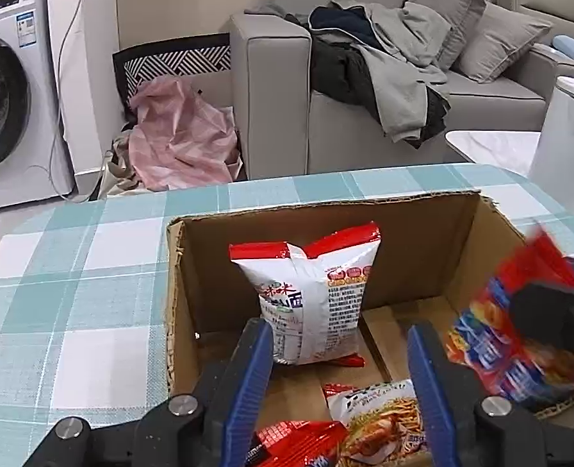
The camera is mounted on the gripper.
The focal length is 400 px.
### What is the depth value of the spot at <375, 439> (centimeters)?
19.4 cm

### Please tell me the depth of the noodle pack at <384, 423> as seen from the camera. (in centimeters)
20.1 cm

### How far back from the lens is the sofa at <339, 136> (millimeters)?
1525 mm

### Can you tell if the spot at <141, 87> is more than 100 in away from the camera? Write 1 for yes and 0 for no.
0

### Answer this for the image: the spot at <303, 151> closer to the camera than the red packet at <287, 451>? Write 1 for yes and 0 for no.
0

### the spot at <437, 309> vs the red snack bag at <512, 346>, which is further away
the spot at <437, 309>

